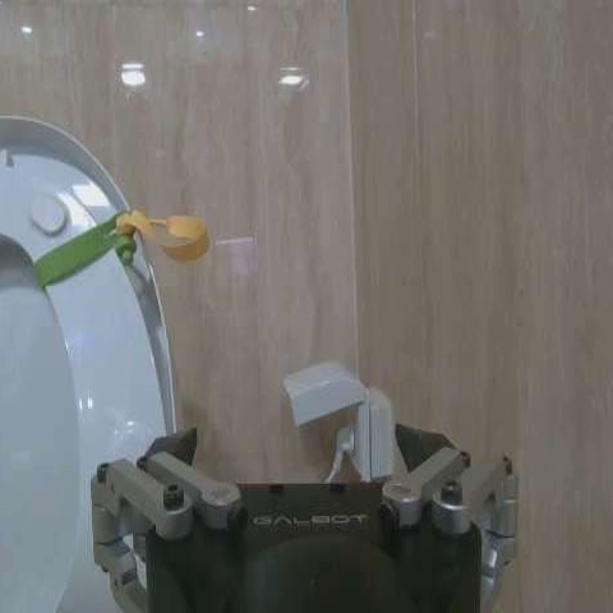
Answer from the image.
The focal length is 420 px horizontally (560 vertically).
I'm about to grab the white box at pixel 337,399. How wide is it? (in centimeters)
8.0 centimeters
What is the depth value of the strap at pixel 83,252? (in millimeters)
It's 426 millimeters away.
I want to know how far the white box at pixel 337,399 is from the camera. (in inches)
Somewhere near 25.9 inches.
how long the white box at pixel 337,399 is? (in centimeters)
I'd put the white box at pixel 337,399 at 11.3 centimeters.
